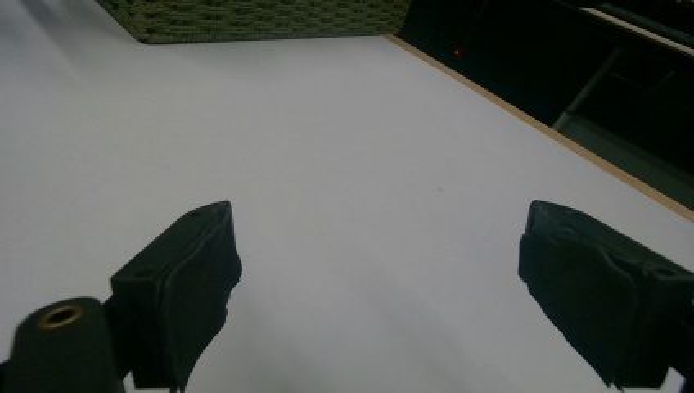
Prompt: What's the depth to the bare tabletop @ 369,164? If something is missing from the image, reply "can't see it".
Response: 0.263 meters

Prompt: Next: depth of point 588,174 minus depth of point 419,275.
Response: 0.165 meters

